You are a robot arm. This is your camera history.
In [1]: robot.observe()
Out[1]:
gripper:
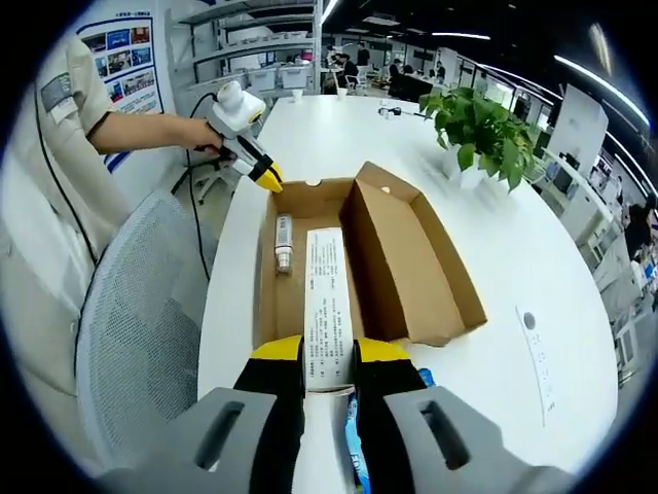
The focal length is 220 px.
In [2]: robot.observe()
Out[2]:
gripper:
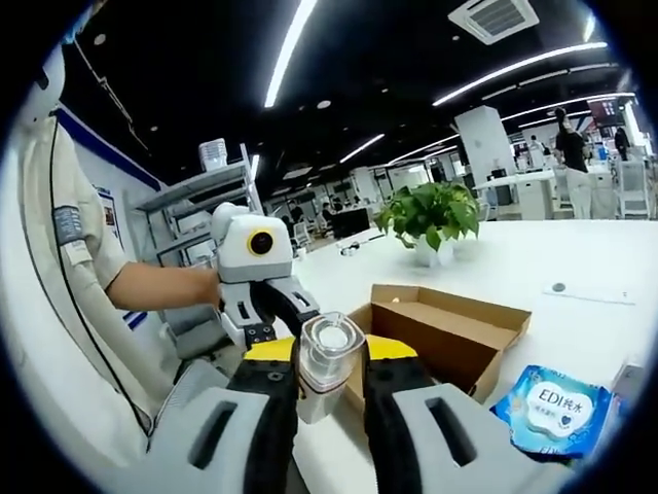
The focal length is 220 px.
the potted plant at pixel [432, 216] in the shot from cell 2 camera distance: 61.6 centimetres
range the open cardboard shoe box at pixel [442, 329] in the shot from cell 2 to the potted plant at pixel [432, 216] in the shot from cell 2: 43.4 centimetres
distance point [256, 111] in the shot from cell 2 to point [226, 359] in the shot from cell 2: 309.5 centimetres
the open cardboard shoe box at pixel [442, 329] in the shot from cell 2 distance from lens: 26.6 centimetres
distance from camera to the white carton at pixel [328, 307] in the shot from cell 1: 11.8 centimetres
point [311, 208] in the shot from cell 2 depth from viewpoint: 573.2 centimetres
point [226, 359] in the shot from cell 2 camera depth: 163.6 centimetres
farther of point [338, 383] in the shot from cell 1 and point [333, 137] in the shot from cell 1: point [333, 137] in the shot from cell 1
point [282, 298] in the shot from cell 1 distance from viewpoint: 31.7 centimetres
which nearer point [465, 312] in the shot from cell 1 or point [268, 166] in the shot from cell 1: point [465, 312] in the shot from cell 1
